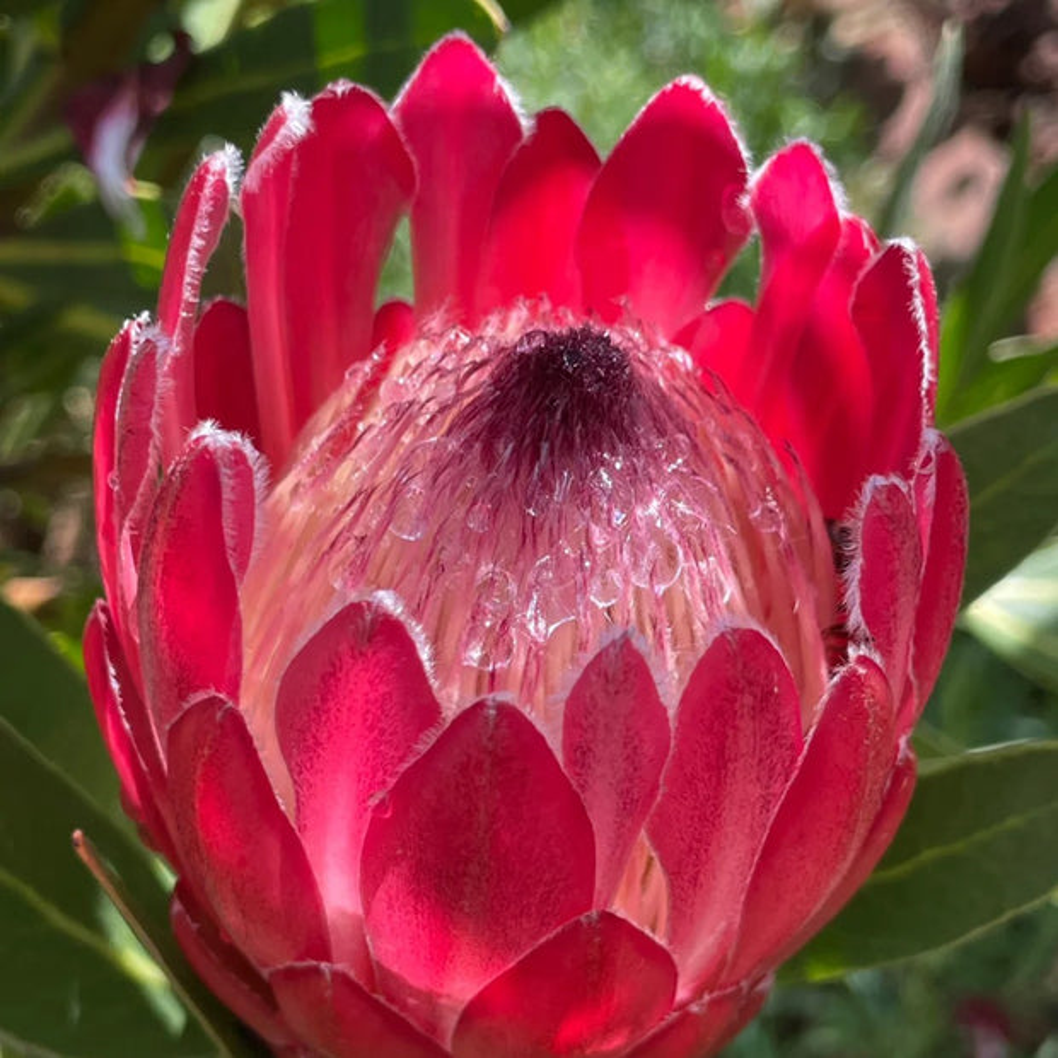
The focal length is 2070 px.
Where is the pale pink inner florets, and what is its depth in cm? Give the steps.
Pixel: (536, 516)
Endpoints: (270, 511), (818, 521)
Size in pixels = √((818 - 270)² + (521 - 511)²) = 548 px
Real size ≈ 4.8 cm
Depth = focal length × real size / size in pixels = 2070 × 4.8 / 548 = 18.1 cm
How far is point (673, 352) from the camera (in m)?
0.193
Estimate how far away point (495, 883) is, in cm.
15.4
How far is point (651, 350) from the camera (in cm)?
19.3
